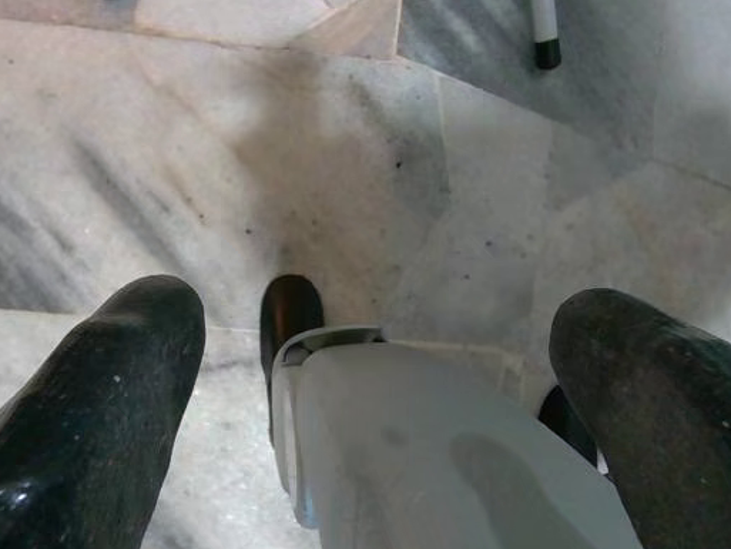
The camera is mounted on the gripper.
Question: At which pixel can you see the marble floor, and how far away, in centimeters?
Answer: column 49, row 131, 59.9 centimeters

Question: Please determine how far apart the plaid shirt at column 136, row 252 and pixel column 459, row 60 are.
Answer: can't see any plaid shirt

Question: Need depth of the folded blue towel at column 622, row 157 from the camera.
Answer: can't see any folded blue towel

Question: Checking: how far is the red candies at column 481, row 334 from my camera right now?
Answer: no red candies in view

